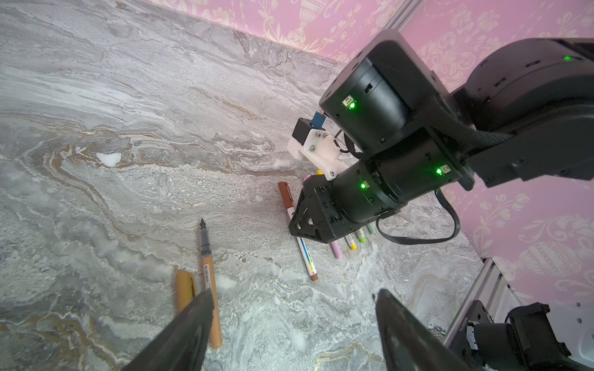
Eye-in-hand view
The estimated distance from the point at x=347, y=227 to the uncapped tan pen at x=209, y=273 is 15.3 centimetres.
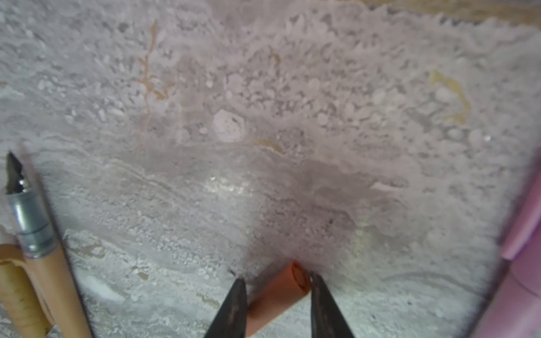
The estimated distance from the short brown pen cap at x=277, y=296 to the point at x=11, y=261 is 12.6 centimetres.
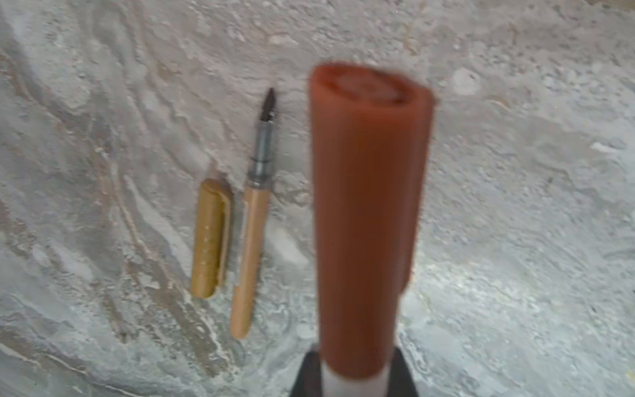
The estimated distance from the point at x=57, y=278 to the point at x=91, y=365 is 5.7 centimetres.
